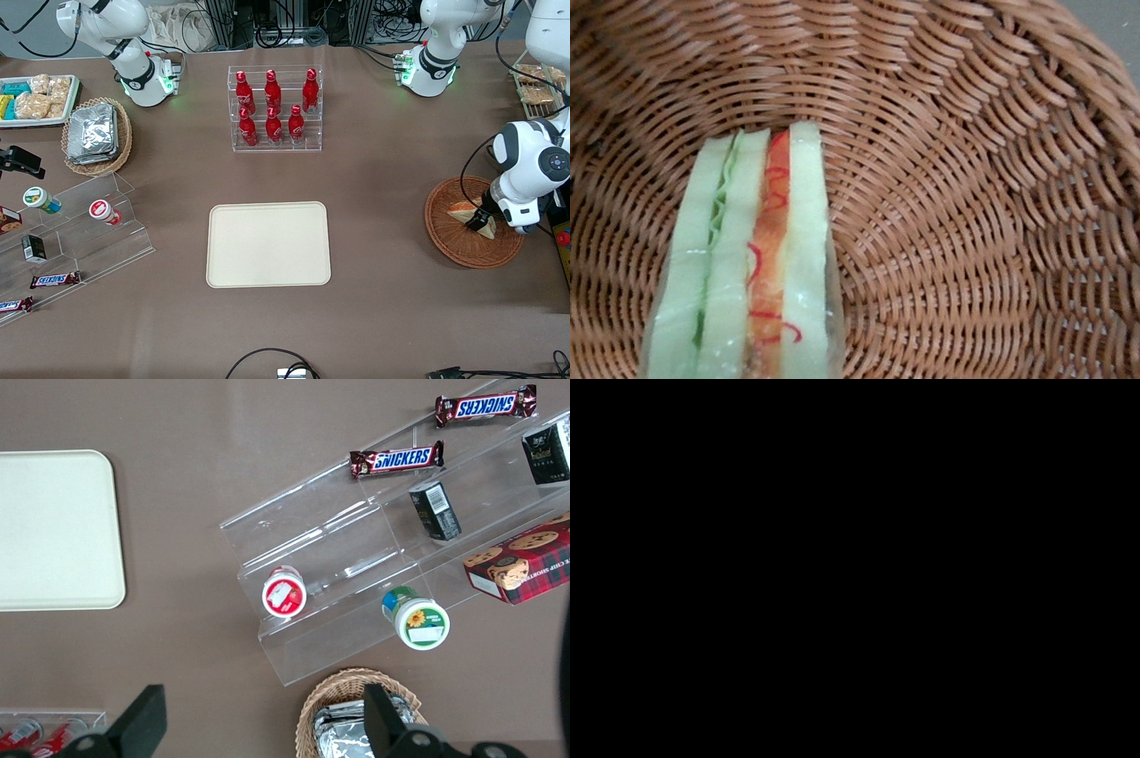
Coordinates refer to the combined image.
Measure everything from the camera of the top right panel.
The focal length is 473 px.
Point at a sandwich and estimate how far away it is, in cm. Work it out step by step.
Pixel: (744, 345)
Edges: (649, 319), (842, 332)
Size in the image = sqrt((842 - 649)^2 + (332 - 319)^2) = 193 px
Real size ≈ 5.7 cm
Distance from the camera = focal length * real size / size in the image = 473 * 5.7 / 193 = 14.0 cm
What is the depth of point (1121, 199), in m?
0.164
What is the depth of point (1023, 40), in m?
0.155
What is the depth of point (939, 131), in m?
0.196
